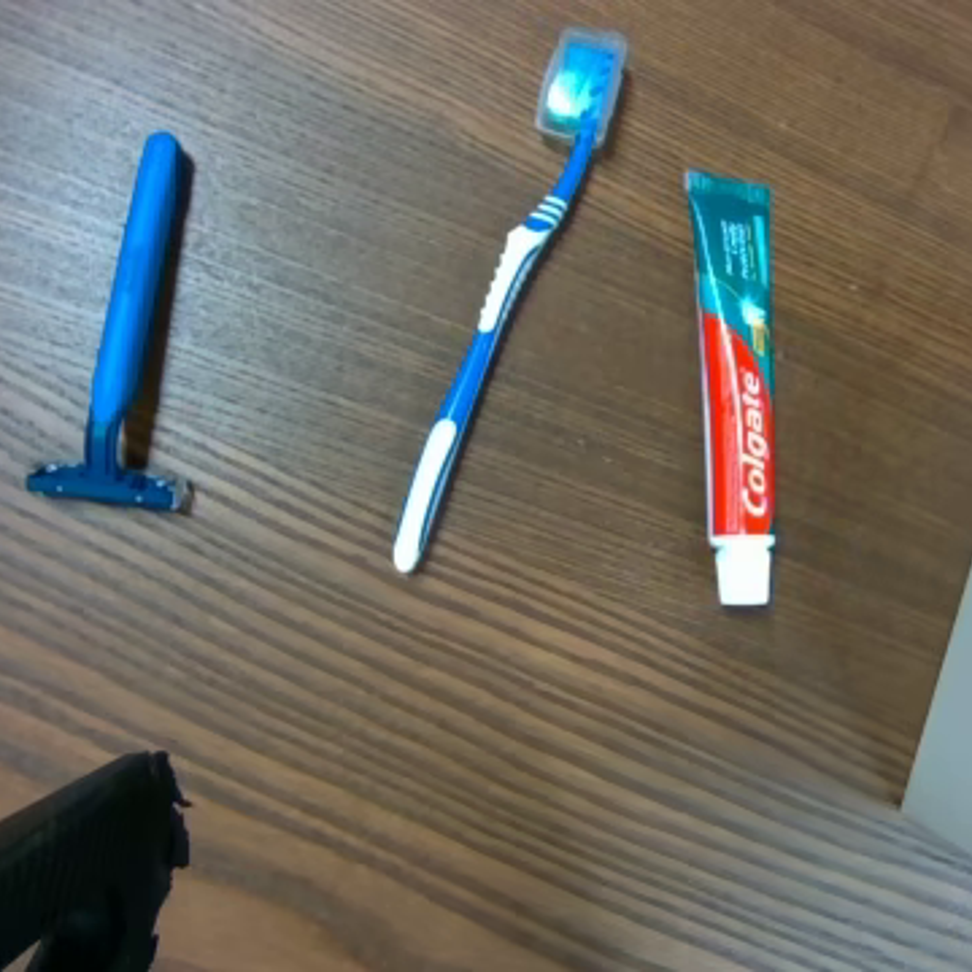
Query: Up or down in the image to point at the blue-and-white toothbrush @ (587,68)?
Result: Up
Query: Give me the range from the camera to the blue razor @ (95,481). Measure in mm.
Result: 254 mm
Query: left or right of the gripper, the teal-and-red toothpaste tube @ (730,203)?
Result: Right
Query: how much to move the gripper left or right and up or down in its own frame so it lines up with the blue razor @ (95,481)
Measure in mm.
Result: 148 mm to the left and 38 mm down
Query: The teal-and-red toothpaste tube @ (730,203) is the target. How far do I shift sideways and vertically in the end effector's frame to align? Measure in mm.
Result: 43 mm to the right and 28 mm up
